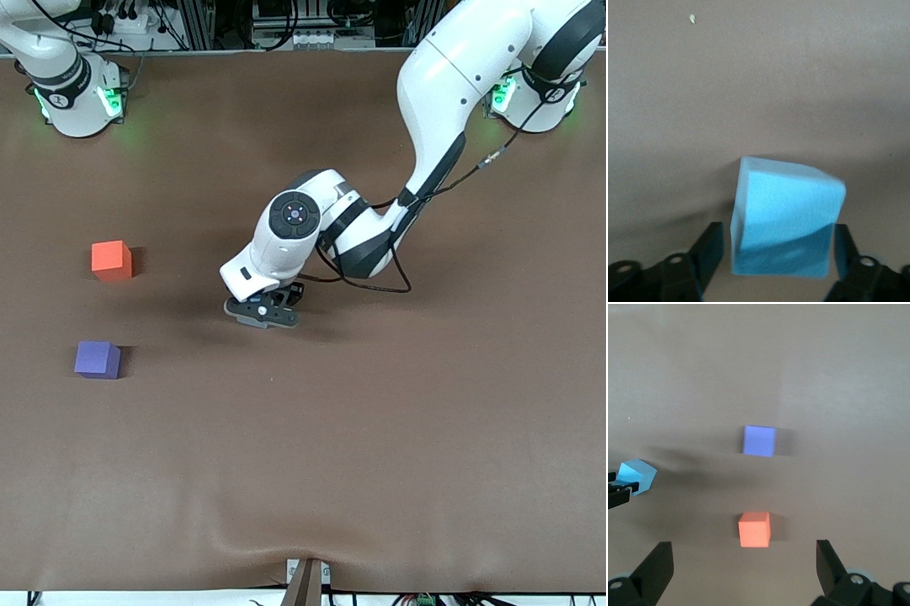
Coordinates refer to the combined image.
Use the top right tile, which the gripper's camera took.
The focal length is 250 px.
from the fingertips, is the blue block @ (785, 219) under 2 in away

yes

